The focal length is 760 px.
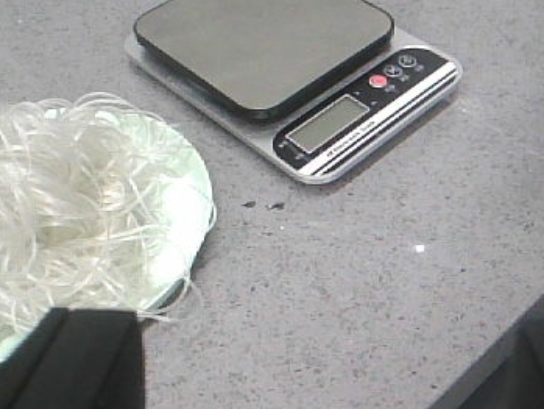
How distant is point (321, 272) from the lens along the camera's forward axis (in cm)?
41.8

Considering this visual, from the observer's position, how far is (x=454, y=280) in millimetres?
406

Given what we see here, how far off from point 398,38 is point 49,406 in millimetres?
466

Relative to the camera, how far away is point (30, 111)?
389mm

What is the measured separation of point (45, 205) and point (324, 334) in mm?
152

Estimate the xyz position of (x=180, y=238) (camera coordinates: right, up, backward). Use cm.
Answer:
(-5.0, -1.8, -42.7)

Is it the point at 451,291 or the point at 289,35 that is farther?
the point at 289,35

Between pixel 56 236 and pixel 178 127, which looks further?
pixel 178 127

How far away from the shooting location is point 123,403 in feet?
0.337

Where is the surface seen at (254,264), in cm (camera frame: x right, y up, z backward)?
(-0.9, -3.3, -42.7)

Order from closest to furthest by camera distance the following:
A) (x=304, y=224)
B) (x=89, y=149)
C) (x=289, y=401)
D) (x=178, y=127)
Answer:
(x=289, y=401) → (x=89, y=149) → (x=304, y=224) → (x=178, y=127)

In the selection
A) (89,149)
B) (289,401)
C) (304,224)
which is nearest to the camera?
(289,401)

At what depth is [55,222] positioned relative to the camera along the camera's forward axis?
38.5 centimetres

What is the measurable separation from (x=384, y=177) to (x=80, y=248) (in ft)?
0.593

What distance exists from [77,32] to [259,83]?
0.192 meters

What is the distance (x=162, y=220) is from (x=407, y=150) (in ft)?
0.516

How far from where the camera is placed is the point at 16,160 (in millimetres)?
376

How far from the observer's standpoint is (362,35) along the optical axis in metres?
0.503

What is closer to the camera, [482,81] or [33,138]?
[33,138]

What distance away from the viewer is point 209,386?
0.380 m

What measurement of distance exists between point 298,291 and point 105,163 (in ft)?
0.401

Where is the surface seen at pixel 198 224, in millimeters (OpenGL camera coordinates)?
(-40, -11, -430)

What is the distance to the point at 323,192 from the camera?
18.00 inches
